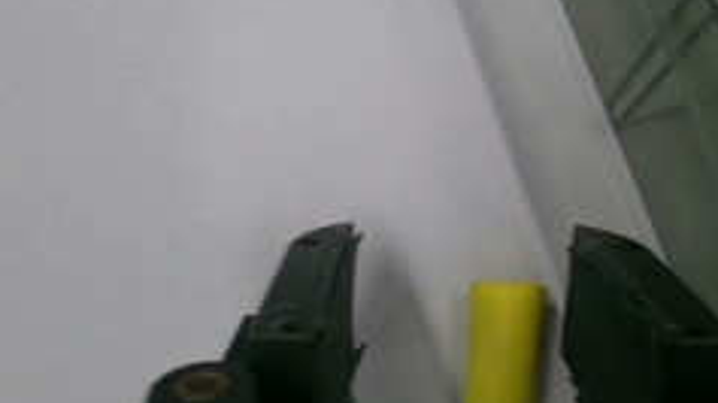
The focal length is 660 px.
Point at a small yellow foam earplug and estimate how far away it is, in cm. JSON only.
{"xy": [504, 359], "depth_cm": 10.2}
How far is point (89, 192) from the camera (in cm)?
11.8
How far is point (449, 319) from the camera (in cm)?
11.3
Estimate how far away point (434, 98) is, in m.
0.123
